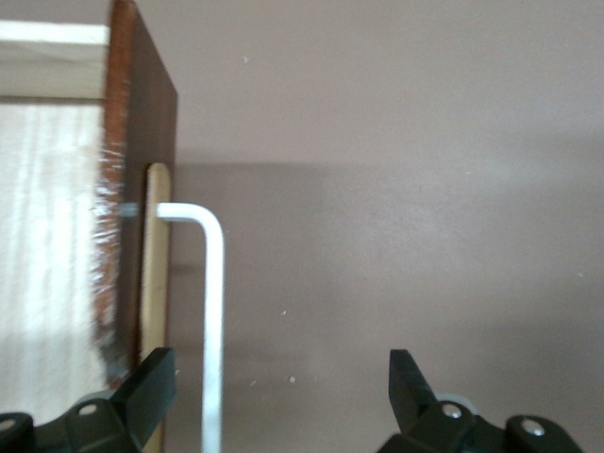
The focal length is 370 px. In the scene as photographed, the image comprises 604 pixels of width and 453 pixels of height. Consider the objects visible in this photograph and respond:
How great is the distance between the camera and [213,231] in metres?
0.181

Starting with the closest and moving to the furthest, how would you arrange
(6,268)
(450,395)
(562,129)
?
(6,268), (450,395), (562,129)

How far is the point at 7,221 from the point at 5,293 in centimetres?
4.1

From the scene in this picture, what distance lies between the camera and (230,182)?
0.328 m

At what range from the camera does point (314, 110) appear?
34.0 cm

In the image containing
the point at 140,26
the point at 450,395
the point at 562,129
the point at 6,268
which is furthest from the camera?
the point at 562,129

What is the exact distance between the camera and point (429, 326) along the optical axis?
0.315 meters

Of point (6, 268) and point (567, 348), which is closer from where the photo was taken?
point (6, 268)

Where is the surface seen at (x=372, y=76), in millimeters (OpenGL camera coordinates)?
(64, 146, -345)

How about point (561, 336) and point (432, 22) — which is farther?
point (432, 22)

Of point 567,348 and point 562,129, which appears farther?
point 562,129

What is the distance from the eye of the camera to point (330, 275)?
31.9cm

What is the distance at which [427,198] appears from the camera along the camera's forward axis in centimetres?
33.0

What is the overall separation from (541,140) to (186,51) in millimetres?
345

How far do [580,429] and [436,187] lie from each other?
0.777 ft

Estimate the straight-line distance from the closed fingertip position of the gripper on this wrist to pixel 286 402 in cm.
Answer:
16.1

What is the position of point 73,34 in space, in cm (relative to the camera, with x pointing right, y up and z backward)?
(-10.7, 9.1, -16.7)

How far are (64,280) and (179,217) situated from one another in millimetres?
85

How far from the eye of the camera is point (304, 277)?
12.51 inches

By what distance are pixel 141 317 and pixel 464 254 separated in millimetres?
271

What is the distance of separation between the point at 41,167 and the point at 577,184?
1.389ft

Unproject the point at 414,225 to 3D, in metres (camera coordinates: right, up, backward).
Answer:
(0.098, 0.005, -0.327)

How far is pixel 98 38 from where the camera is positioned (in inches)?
6.62

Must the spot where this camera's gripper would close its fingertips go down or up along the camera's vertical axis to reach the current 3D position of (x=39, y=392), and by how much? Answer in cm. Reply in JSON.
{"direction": "down", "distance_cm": 2.5}

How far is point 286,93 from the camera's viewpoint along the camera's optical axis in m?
0.341

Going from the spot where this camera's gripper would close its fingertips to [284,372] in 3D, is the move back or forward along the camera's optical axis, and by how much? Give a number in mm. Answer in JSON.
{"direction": "forward", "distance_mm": 142}

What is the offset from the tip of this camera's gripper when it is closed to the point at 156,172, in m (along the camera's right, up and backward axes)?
(-0.059, 0.089, -0.005)
